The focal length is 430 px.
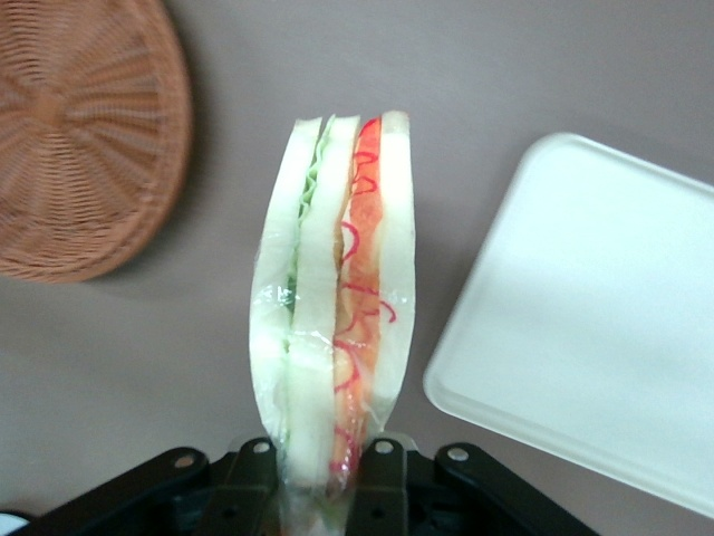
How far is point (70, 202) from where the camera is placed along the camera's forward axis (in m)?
0.397

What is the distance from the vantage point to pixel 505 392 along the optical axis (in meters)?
0.402

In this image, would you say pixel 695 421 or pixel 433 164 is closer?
pixel 433 164

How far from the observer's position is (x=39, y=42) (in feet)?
1.192

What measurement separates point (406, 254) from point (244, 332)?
1.027 feet

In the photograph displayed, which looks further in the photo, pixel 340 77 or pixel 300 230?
pixel 340 77

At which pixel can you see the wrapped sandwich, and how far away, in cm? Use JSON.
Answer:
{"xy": [335, 302], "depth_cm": 13.3}

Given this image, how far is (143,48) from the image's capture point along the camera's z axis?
1.152ft

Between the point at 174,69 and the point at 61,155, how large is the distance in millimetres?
157

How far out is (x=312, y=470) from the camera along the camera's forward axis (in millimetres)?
115

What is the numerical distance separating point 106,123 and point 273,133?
0.146m

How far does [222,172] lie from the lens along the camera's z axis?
384 mm

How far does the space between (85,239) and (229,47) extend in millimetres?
217

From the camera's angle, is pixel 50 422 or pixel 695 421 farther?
pixel 50 422

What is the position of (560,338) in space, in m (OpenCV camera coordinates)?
(0.178, 0.058, 0.383)

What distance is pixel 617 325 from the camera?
1.226 ft

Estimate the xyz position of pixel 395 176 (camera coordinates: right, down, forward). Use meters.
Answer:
(0.013, -0.035, 0.156)

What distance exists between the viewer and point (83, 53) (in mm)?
360
